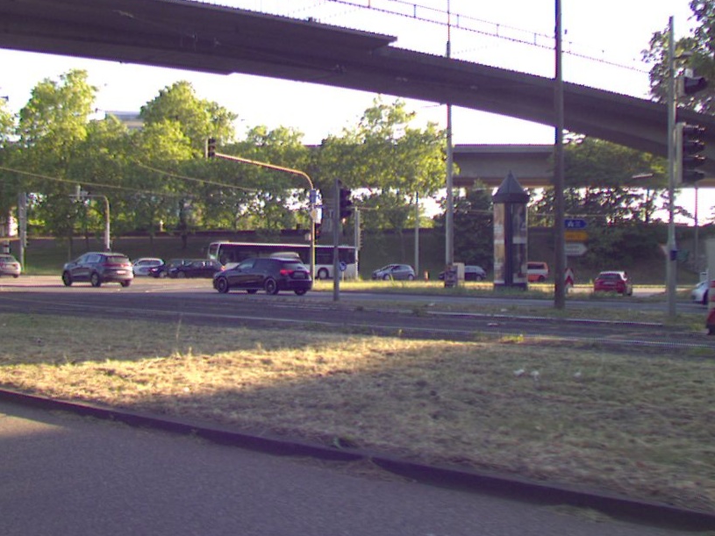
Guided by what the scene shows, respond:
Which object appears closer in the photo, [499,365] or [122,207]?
[499,365]

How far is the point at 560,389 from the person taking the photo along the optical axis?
8.95 m

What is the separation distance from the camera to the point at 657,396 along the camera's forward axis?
844 cm

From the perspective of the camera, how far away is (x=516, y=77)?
25192 millimetres

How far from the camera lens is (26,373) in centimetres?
997

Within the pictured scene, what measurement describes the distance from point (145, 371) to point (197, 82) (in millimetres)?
15675

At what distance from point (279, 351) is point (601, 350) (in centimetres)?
465

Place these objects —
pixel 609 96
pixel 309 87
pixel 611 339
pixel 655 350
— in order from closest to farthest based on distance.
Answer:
pixel 655 350 < pixel 611 339 < pixel 309 87 < pixel 609 96

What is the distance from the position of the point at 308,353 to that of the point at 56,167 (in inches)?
2816

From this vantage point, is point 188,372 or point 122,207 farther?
point 122,207

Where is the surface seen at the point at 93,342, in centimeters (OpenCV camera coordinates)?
(-422, 116, 1378)

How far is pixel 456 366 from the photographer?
1073cm

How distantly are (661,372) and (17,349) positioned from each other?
910 cm

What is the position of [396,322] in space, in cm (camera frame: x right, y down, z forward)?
(81, 114, 1904)

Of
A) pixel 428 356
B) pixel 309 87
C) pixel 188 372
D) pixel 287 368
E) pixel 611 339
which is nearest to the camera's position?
pixel 188 372

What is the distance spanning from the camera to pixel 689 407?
810cm

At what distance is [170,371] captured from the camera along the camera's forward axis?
33.8ft

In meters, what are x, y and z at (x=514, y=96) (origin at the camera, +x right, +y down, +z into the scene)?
(4.61, -4.94, 26.12)

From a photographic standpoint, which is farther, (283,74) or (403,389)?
(283,74)

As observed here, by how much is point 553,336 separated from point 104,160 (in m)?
65.6

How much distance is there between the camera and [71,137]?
3013 inches

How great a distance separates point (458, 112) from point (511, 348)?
1504 cm

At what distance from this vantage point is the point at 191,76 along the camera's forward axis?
21.9 meters
